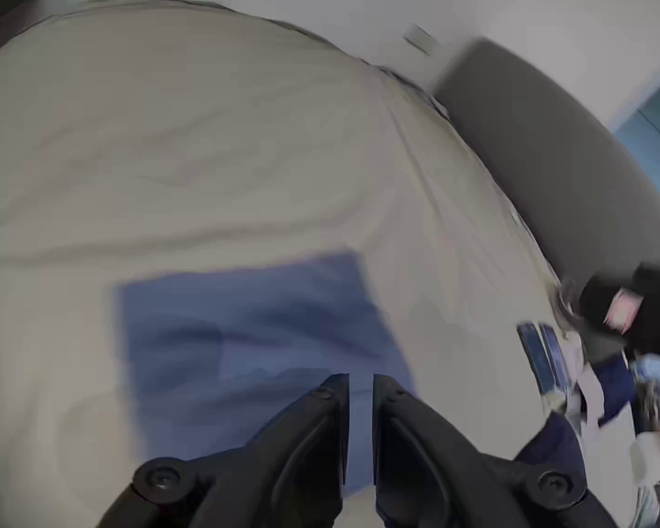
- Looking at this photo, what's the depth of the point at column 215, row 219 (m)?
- about 0.237 metres
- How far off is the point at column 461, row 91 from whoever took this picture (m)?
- about 1.046 metres
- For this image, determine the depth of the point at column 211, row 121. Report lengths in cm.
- about 30.8 centimetres
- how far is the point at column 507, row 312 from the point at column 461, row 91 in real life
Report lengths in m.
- about 1.216 metres
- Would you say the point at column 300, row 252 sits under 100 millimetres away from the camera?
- nope
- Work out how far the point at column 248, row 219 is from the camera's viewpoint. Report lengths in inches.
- about 10.1 inches
